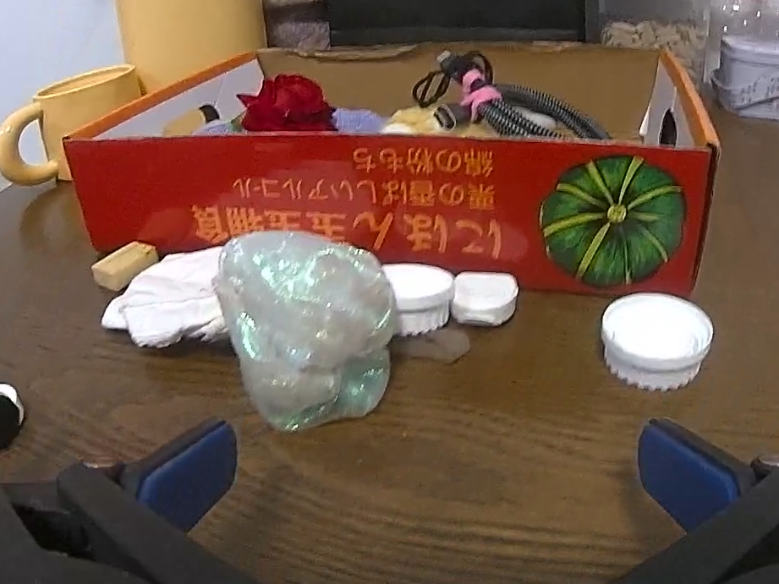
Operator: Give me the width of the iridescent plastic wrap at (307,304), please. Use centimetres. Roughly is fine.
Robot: About 5 centimetres.
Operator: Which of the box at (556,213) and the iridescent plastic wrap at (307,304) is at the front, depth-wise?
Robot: The nearer one is the iridescent plastic wrap.
